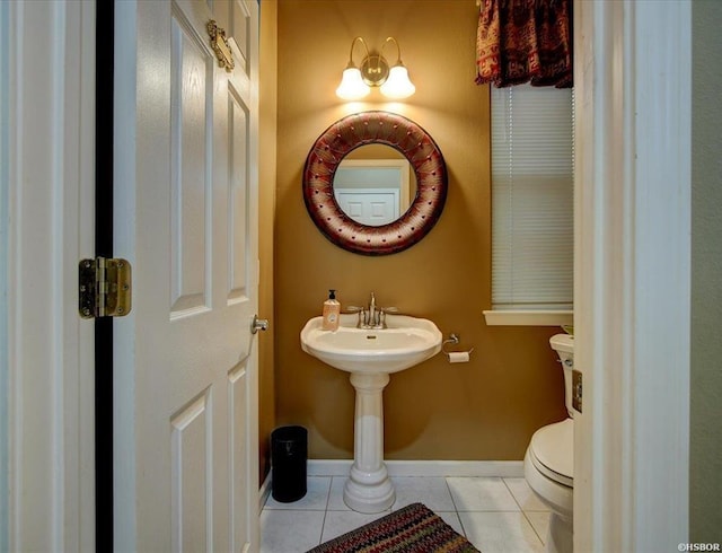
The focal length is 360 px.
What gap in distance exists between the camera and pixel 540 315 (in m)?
1.87

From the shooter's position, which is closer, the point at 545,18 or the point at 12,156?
the point at 12,156

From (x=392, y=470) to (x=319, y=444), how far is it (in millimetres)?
399

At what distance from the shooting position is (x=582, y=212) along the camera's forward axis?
526 millimetres

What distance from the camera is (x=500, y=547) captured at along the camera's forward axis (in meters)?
1.42

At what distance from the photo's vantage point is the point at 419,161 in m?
1.86

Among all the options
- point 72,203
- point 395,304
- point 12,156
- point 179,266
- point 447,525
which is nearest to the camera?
point 12,156

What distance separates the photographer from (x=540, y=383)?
190 centimetres

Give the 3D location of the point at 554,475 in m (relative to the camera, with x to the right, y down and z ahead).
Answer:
(0.61, 0.63, 1.14)

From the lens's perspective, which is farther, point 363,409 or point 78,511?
point 363,409

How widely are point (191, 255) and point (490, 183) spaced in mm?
1593

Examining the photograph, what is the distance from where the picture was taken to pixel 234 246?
1021 mm

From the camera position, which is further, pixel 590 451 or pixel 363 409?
pixel 363 409

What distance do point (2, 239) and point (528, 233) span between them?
6.49 ft

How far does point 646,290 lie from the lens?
1.45ft

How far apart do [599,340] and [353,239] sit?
4.77 ft

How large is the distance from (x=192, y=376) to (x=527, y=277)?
169 centimetres

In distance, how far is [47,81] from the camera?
18.0 inches

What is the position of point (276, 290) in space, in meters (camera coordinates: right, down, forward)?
(-0.44, 0.07, 1.92)

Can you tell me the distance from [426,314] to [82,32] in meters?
1.66

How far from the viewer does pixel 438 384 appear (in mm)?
1919

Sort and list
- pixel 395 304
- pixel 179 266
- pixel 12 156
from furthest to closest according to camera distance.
pixel 395 304, pixel 179 266, pixel 12 156

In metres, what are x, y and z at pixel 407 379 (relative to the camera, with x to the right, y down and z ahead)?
(0.25, 0.54, 1.92)
